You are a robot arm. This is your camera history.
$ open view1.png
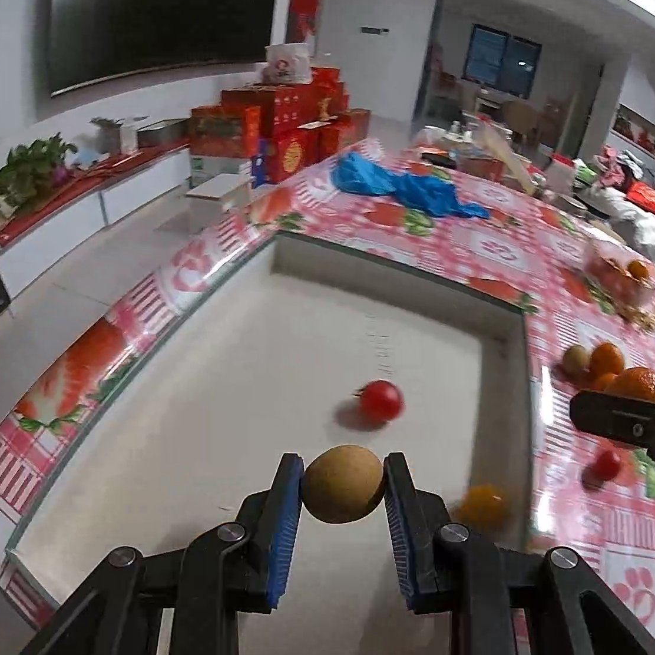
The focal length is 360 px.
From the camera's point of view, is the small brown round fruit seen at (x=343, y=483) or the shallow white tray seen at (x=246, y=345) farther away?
shallow white tray
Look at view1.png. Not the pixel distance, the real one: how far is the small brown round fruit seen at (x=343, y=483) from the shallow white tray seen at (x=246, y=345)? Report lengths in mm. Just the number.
153
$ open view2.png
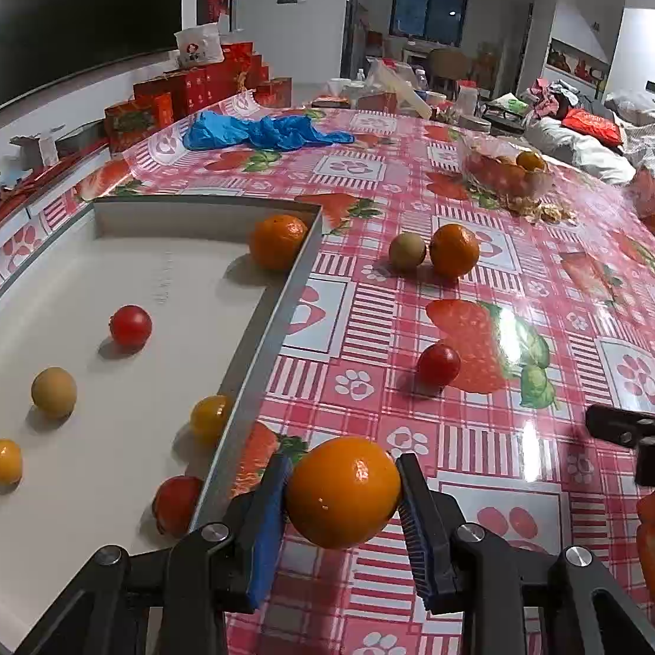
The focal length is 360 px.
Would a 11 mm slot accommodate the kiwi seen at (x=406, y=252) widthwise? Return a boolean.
false
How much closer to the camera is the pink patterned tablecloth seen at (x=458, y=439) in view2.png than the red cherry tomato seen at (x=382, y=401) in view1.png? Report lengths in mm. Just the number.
28
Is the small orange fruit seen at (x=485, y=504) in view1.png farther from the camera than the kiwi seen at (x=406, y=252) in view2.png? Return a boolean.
false
